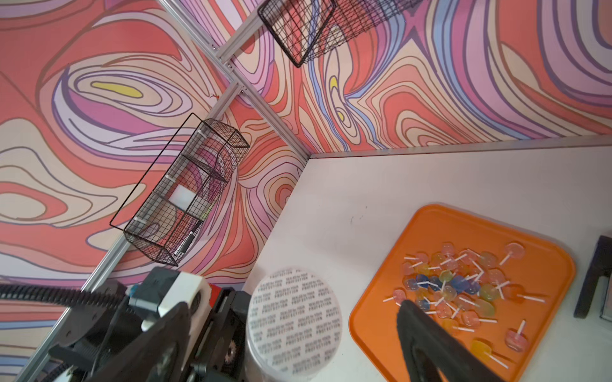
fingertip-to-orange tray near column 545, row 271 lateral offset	right by 360 mm
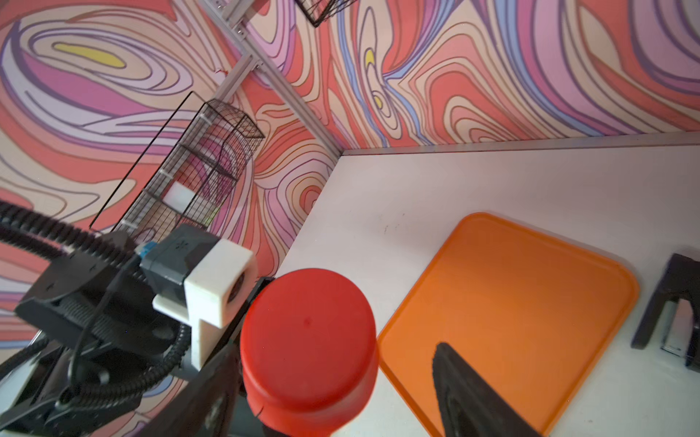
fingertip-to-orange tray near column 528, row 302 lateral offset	right by 266 mm
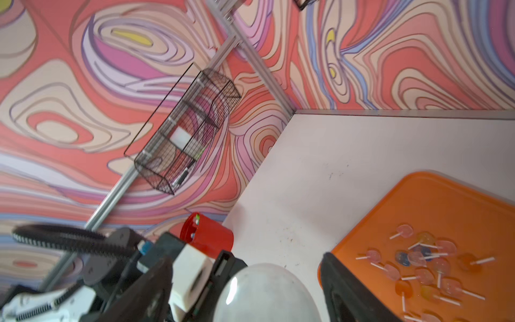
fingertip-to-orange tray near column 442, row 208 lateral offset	right by 354 mm
